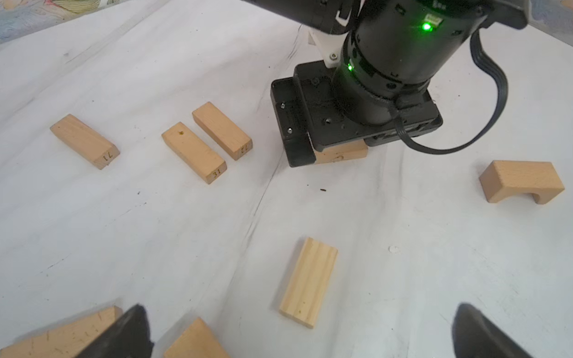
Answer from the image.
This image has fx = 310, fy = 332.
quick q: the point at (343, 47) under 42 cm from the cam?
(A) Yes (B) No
(A)

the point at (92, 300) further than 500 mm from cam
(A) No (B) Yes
(A)

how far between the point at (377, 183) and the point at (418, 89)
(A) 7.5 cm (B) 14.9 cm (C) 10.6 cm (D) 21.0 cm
(B)

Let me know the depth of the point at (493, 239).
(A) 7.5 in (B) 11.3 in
(B)

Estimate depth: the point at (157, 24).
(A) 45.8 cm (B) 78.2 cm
(A)

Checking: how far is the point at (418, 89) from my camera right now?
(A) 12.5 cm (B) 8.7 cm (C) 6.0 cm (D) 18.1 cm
(D)

